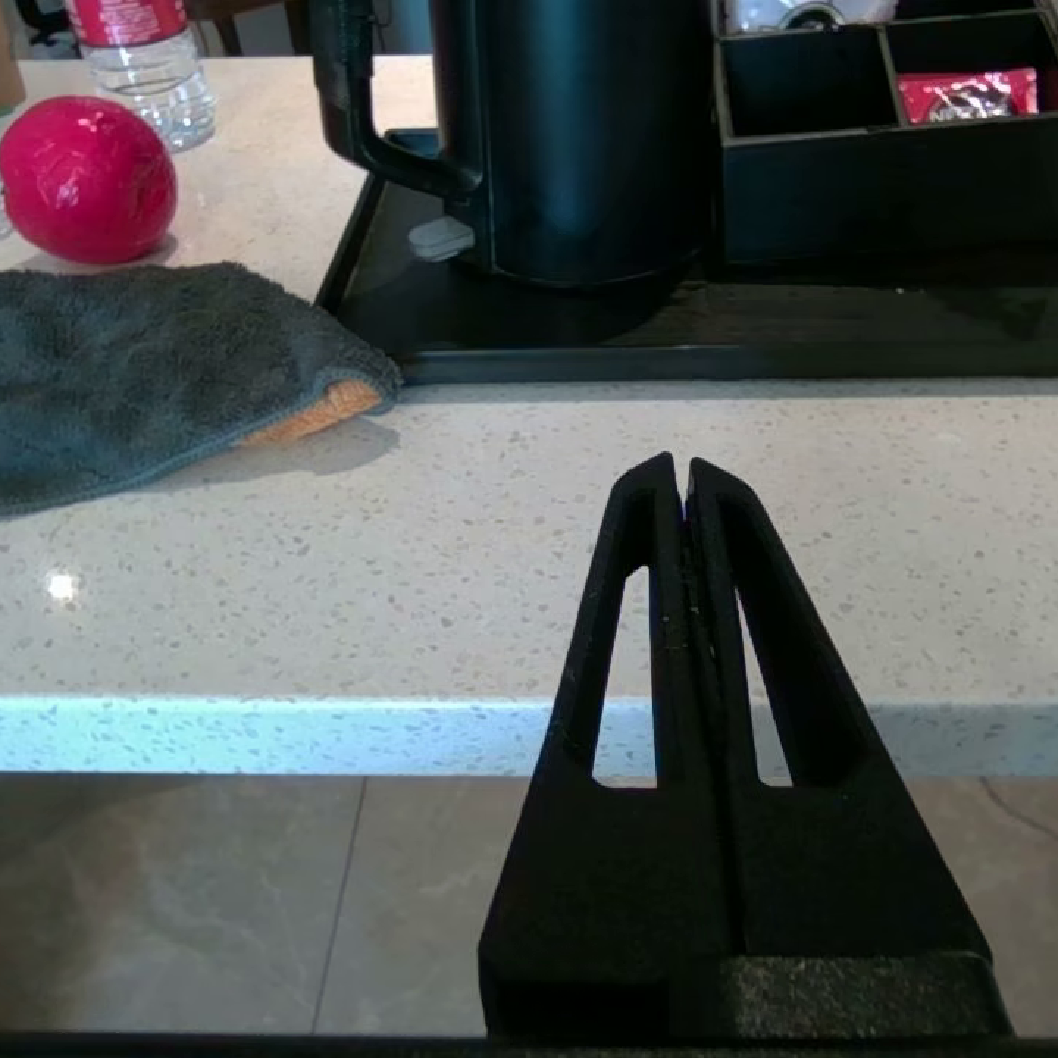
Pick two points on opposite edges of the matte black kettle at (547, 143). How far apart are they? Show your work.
Real span ≈ 17.6 cm
Opposite edges: (329, 143), (713, 143)
Span in the image = 713 − 329 = 384 px
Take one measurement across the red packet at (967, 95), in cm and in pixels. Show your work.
Real span ≈ 6.4 cm
Opposite edges: (903, 99), (1038, 92)
Span in the image = √((1038 − 903)² + (99 − 92)²) = 135 px
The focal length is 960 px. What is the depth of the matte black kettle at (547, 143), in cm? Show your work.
Depth = focal length × real span / span in the image = 960 × 17.6 / 384 = 44.0 cm
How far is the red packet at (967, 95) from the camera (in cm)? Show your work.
Depth = focal length × real span / span in the image = 960 × 6.4 / 135 = 45.5 cm
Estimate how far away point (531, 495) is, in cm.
36.5
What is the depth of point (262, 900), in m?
1.192
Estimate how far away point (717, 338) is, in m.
0.434
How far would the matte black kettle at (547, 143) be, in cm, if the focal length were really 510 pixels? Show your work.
Depth = focal length × real span / span in the image = 510 × 17.6 / 384 = 23.4 cm
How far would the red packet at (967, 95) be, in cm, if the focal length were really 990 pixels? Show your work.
Depth = focal length × real span / span in the image = 990 × 6.4 / 135 = 46.9 cm
